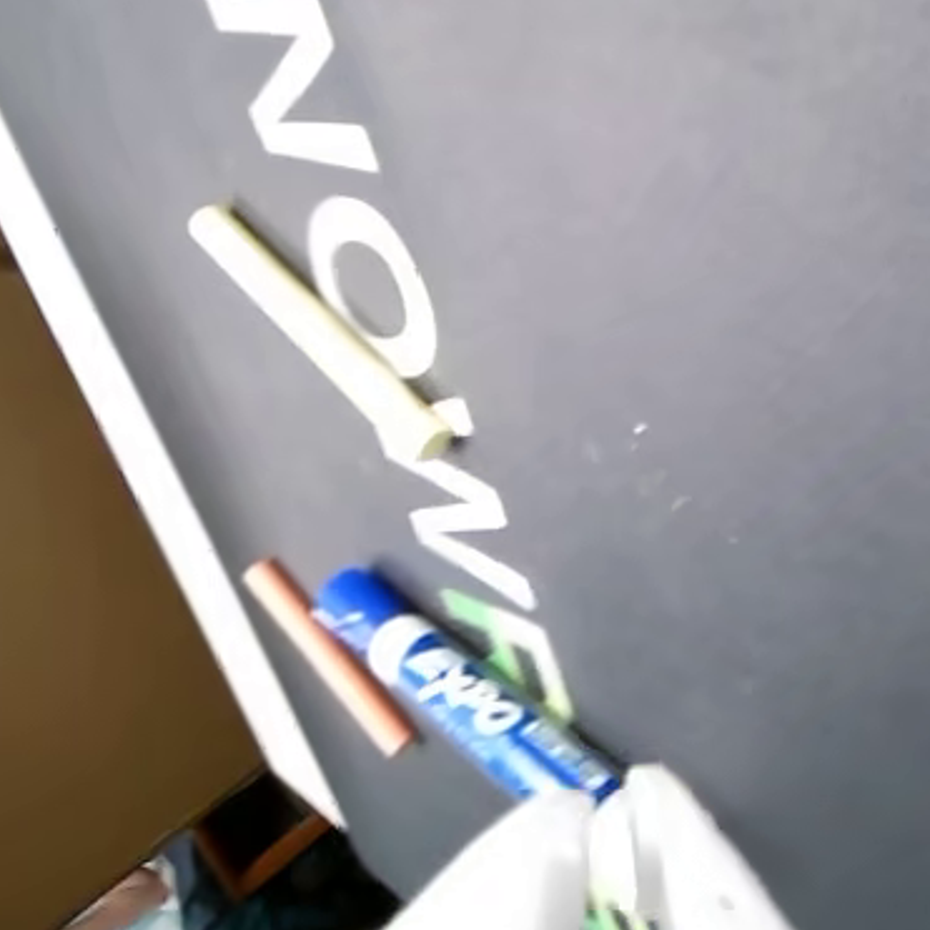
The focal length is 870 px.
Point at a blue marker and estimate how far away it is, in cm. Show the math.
Pixel: (525, 753)
Opposite edges: (439, 726), (484, 670)
Size in the image = √((484 − 439)² + (726 − 670)²) = 72 px
Actual size ≈ 1.6 cm
Depth = focal length × actual size / size in the image = 870 × 1.6 / 72 = 19.3 cm
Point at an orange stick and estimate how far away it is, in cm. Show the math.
Pixel: (359, 690)
Opposite edges: (253, 564), (404, 746)
Size in the image = √((404 − 253)² + (746 − 564)²) = 236 px
Actual size ≈ 8.1 cm
Depth = focal length × actual size / size in the image = 870 × 8.1 / 236 = 29.9 cm
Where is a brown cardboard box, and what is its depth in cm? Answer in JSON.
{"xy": [8, 715], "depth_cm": 47.2}
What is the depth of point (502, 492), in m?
0.174
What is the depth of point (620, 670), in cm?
17.3
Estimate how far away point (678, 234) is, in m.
0.114
